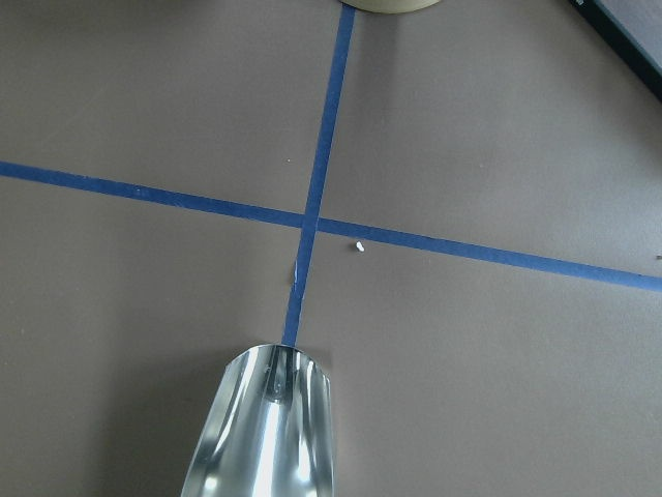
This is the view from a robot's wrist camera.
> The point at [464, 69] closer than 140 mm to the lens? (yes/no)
no
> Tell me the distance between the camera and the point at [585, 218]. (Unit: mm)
about 348 mm
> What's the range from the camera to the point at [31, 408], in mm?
about 332 mm
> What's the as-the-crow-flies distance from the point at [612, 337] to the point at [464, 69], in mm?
about 222 mm
